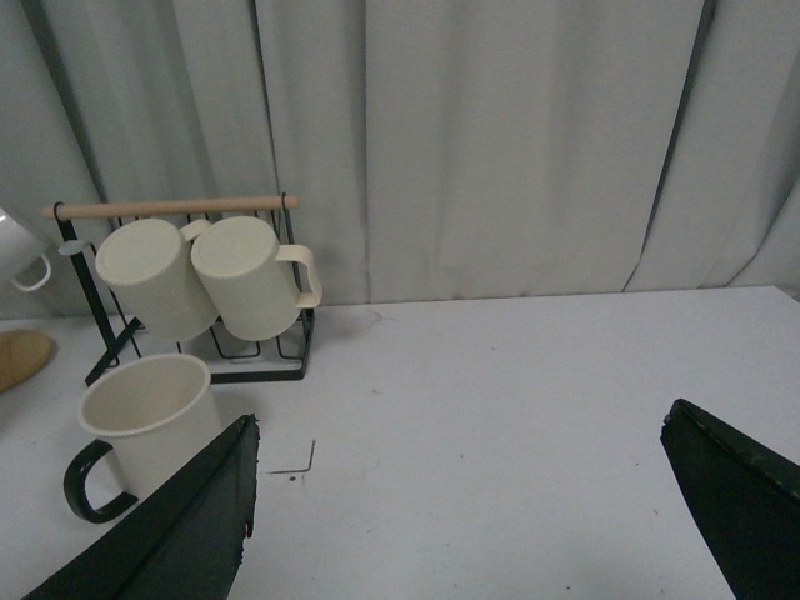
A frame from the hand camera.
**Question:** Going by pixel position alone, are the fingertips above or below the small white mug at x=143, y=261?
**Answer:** below

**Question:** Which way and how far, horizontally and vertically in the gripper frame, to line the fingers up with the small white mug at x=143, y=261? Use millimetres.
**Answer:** 229 to the left and 109 down

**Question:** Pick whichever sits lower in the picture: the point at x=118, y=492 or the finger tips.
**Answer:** the point at x=118, y=492

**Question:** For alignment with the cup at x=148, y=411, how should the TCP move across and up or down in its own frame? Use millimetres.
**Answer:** 224 to the left and 220 down

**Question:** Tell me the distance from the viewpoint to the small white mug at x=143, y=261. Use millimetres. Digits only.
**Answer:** 423

